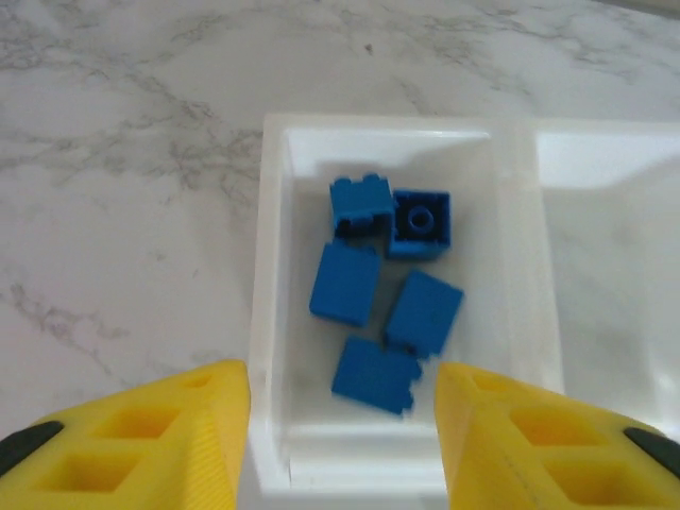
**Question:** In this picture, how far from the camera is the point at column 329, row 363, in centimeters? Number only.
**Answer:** 25

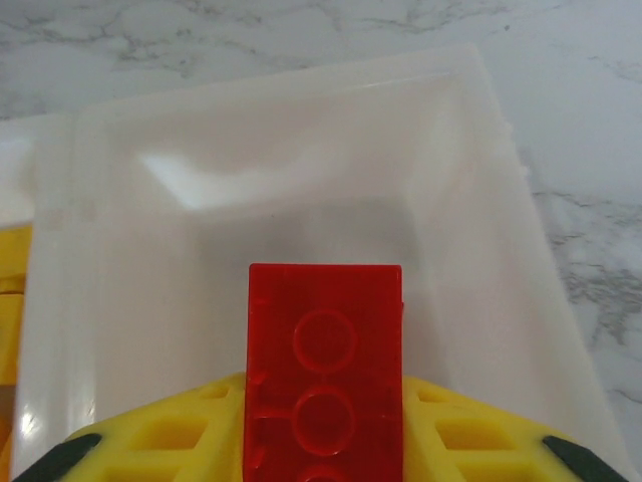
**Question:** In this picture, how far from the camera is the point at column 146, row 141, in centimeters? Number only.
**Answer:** 12

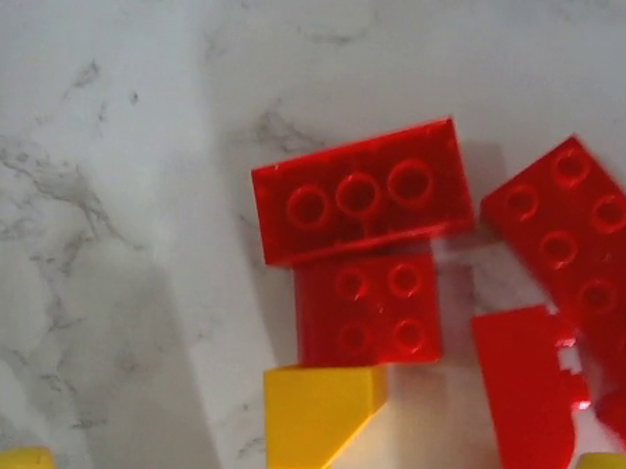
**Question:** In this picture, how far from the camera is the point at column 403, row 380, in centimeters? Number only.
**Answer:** 17

